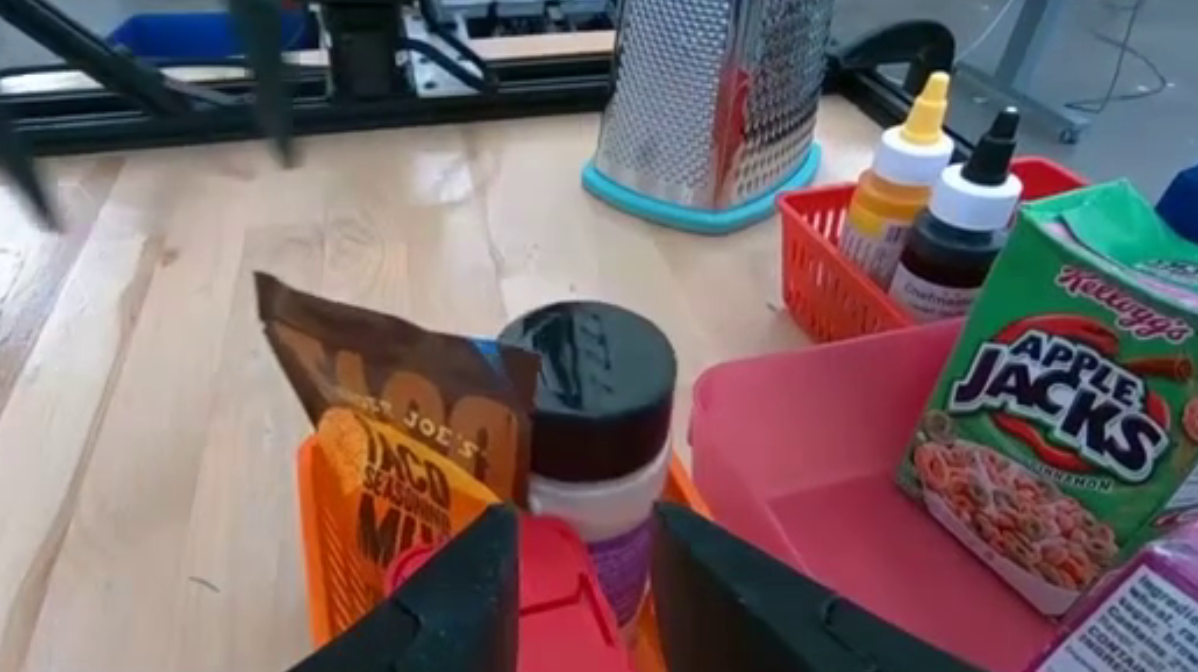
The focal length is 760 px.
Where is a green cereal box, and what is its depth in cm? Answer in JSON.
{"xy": [1068, 389], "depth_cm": 22.0}
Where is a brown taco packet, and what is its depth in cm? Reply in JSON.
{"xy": [401, 475], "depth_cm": 20.3}
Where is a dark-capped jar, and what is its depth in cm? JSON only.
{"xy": [580, 435], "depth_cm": 16.8}
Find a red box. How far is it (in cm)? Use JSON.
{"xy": [561, 656], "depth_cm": 15.5}
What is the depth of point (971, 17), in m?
3.095
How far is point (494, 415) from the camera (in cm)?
16.8
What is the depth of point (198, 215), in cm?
46.2
